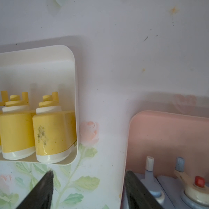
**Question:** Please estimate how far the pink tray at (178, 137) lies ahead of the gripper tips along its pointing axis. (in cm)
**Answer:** approx. 9.9 centimetres

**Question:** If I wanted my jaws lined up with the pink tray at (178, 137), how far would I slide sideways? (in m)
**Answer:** right: 0.153 metres

